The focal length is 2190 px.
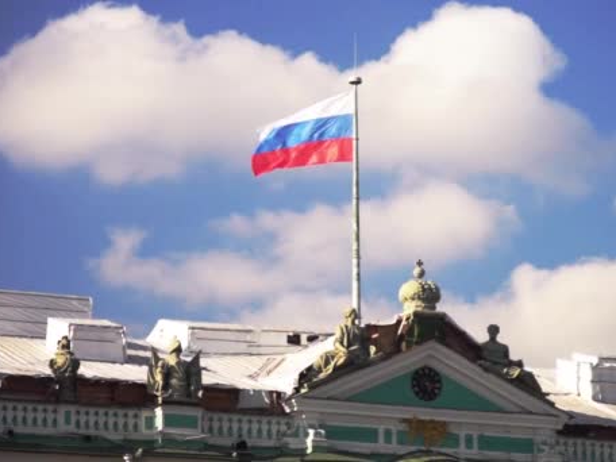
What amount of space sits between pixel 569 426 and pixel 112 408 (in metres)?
17.2

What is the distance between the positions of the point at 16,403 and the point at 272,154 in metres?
17.8

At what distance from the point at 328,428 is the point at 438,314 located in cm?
553

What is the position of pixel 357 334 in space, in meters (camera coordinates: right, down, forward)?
(1.58, 3.32, 70.30)

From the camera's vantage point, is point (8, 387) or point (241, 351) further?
point (241, 351)

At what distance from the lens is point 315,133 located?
79.6 m

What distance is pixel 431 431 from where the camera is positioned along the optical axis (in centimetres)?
7120

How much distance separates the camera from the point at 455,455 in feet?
235

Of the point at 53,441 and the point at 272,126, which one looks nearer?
the point at 53,441

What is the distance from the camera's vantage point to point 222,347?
256ft

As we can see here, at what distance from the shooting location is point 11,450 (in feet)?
213

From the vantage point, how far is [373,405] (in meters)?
70.2

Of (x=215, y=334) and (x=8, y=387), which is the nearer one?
(x=8, y=387)

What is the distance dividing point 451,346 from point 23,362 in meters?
14.0

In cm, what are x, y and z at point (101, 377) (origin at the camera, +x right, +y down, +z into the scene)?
(-641, 456, 6828)

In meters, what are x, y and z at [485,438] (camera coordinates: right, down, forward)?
(5.88, 6.86, 72.36)

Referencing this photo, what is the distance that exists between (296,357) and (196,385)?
7.67 m

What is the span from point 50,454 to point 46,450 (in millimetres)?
253

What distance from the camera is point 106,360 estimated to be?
7166 centimetres

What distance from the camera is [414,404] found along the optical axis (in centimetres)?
7108

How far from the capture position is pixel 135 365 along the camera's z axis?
71.8m
